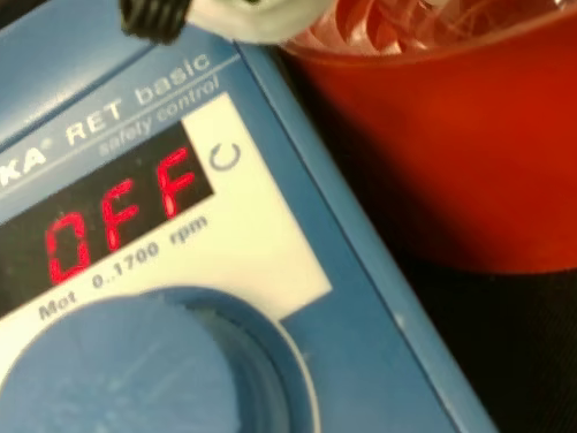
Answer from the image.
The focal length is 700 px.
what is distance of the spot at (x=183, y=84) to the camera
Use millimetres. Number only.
115
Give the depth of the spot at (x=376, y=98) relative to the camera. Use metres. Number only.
0.111
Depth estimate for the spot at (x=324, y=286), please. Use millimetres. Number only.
91
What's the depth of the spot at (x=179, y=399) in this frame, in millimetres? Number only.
76
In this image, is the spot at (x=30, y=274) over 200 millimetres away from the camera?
Nope
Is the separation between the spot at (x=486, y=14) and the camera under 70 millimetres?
Nope
